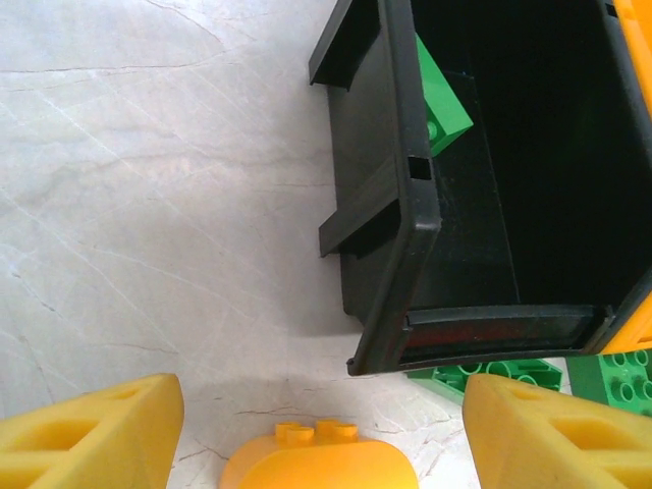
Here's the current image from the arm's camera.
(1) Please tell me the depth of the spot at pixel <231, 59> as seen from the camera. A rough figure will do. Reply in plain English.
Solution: The distance between the lens and the spot at pixel <231, 59> is 19 cm.
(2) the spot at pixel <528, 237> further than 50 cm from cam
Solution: no
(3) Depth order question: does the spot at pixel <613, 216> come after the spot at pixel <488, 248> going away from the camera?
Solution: no
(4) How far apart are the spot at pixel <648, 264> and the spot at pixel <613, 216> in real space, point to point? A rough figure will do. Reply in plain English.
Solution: Between the spot at pixel <648, 264> and the spot at pixel <613, 216>, the distance is 2 cm.
